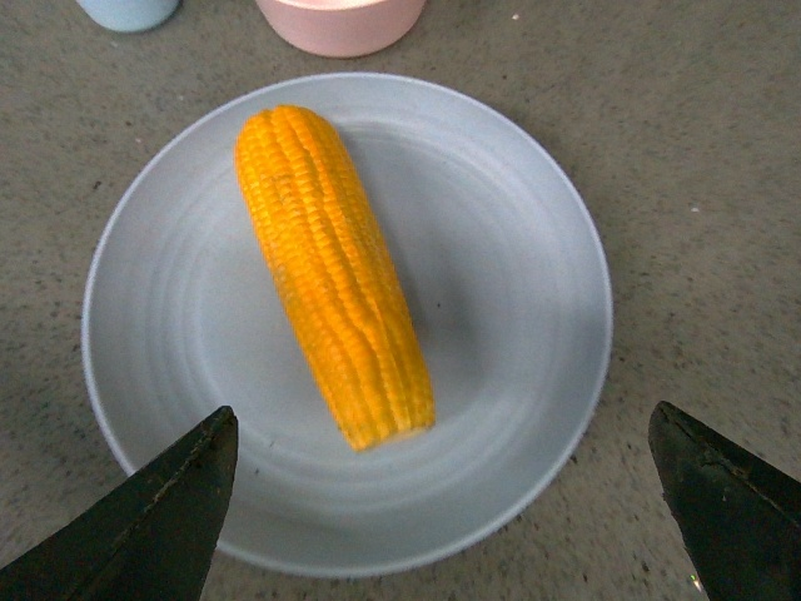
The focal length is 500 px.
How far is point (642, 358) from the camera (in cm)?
23.2
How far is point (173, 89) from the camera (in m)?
0.280
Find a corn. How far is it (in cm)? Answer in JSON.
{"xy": [318, 234], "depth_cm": 19.4}
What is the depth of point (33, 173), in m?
0.261
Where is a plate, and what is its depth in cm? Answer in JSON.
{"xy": [493, 241], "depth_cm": 24.1}
